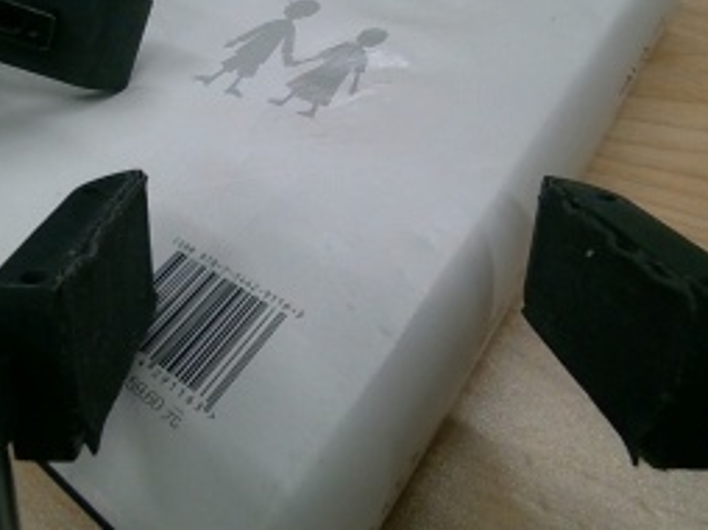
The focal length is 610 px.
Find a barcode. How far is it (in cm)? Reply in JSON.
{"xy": [213, 327], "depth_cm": 8.9}
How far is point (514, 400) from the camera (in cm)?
12.4
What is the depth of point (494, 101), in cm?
11.6
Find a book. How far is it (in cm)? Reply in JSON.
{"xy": [402, 32], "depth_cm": 14.2}
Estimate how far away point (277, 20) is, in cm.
15.8
